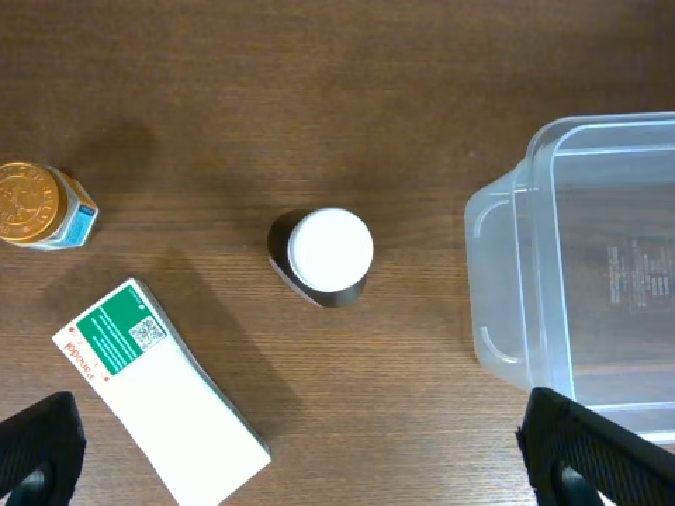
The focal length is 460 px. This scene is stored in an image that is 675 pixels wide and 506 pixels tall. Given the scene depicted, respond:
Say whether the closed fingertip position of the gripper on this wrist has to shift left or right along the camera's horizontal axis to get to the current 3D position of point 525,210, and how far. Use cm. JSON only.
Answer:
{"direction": "right", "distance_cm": 8.8}

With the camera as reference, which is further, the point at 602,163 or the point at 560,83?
the point at 560,83

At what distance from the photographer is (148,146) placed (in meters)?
0.27

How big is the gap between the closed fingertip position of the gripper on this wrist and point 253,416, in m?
0.18

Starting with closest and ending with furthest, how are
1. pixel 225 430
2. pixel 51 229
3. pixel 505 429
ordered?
pixel 51 229, pixel 225 430, pixel 505 429

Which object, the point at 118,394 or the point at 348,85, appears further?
the point at 348,85

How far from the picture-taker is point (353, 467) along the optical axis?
10.43 inches

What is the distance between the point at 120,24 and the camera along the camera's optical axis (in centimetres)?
27.0

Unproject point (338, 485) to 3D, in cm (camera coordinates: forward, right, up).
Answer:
(26.3, 0.0, -13.4)

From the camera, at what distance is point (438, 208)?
0.29 meters

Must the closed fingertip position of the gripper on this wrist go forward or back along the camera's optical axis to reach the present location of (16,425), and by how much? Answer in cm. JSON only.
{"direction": "back", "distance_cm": 2.2}

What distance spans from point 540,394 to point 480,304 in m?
0.20

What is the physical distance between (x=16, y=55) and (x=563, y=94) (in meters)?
0.34

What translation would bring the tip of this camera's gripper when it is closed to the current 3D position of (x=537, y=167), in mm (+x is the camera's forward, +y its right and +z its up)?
(98, 89, 69)

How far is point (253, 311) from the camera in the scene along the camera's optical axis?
26.5 cm

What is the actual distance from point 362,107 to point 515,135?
0.326ft

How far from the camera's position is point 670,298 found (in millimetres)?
300

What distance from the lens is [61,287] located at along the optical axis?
0.826 ft

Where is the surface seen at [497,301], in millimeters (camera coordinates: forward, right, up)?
(285, 97, -30)

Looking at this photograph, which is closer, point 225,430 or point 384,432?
point 225,430

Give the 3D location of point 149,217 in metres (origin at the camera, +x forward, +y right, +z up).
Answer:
(0.262, -0.111, 0.021)

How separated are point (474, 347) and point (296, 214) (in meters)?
0.13

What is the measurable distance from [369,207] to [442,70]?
0.332ft

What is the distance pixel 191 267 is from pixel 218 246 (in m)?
0.02

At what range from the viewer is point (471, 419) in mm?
277

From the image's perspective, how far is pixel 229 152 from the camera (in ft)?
0.89

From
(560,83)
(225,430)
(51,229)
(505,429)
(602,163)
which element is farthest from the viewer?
(560,83)
